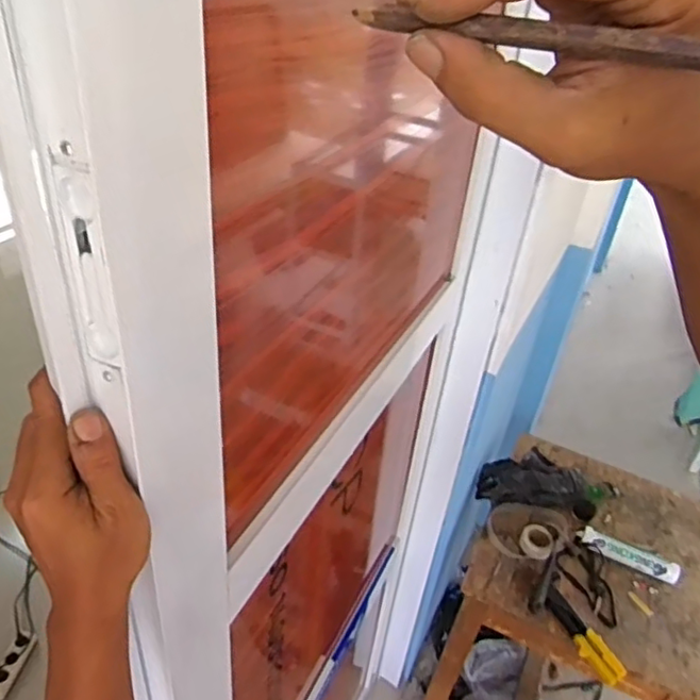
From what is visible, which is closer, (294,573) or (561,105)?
(561,105)

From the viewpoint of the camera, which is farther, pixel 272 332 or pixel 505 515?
pixel 505 515

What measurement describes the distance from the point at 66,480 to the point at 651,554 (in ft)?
5.071

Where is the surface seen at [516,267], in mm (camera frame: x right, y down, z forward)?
(288, -143, 1101)

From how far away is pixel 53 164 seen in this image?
0.289m

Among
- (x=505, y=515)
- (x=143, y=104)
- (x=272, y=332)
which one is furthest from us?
(x=505, y=515)

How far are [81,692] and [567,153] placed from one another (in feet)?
1.274

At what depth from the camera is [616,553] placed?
5.035 ft

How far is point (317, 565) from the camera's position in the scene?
193.2cm

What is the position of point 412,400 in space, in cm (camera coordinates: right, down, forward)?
(12.1, 9.8, 123.5)

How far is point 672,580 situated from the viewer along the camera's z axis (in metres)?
1.490

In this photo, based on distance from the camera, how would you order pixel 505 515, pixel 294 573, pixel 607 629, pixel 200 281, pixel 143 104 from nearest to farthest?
pixel 143 104
pixel 200 281
pixel 607 629
pixel 505 515
pixel 294 573

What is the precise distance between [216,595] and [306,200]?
1.145 feet

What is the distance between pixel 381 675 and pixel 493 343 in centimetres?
122.1

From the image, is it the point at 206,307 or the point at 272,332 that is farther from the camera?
the point at 272,332

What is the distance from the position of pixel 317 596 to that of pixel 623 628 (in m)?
0.859

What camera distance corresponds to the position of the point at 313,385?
0.669 meters

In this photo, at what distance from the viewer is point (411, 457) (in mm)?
1311

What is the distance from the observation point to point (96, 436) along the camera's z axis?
36.7cm

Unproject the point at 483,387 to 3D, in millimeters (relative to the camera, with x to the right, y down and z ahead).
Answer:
(270, 76, 1289)

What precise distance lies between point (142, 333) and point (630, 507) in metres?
1.641

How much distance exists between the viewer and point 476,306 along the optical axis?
1.121 meters

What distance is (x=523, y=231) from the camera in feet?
3.458
